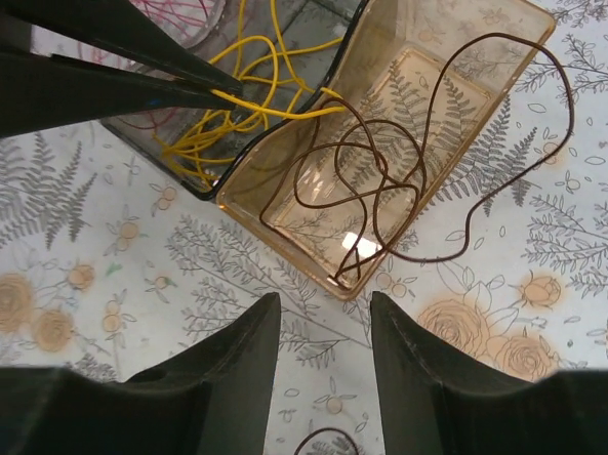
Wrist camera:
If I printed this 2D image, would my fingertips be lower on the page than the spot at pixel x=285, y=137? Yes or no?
Yes.
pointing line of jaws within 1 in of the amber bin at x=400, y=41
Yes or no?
no
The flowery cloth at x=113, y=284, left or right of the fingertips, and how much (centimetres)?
Best guess: 13.9 cm to the left.
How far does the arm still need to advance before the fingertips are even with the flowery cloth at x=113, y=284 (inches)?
Still 2.7 in.
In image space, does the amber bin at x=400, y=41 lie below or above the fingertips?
In the image, the amber bin at x=400, y=41 is above the fingertips.
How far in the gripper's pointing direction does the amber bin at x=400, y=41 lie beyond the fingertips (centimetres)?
18.4 cm ahead.
